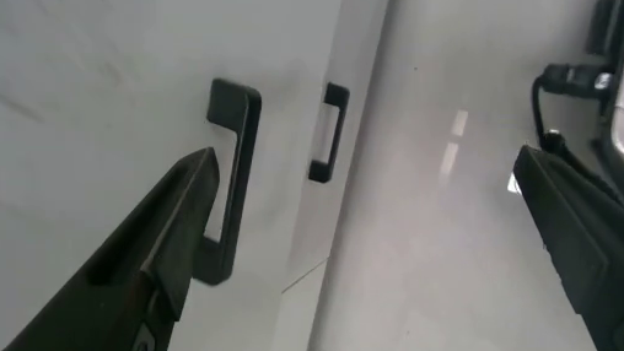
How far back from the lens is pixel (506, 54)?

537 millimetres

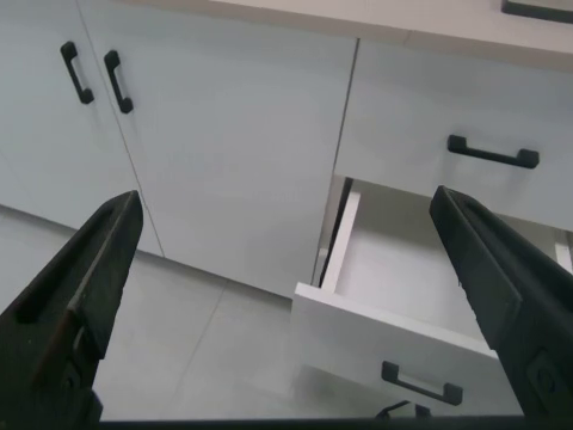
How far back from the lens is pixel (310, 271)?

851 millimetres

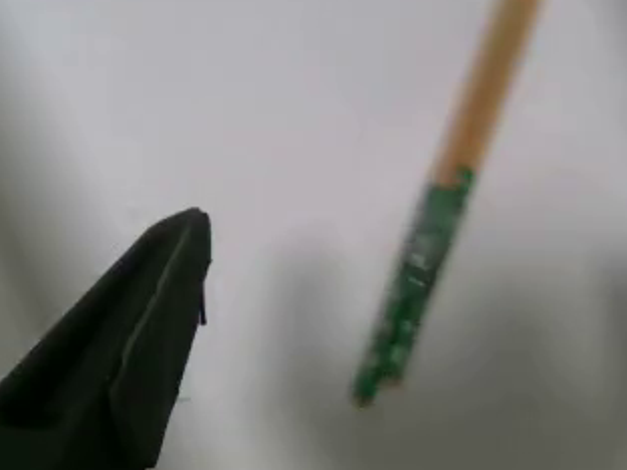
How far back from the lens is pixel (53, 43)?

224 millimetres

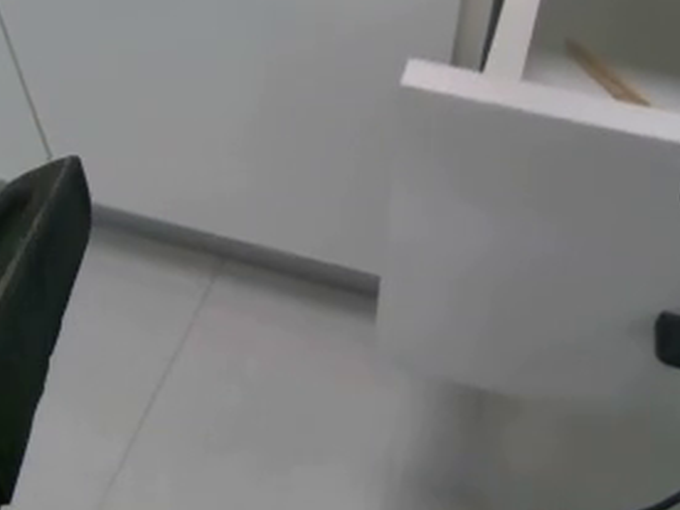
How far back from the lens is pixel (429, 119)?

337 millimetres

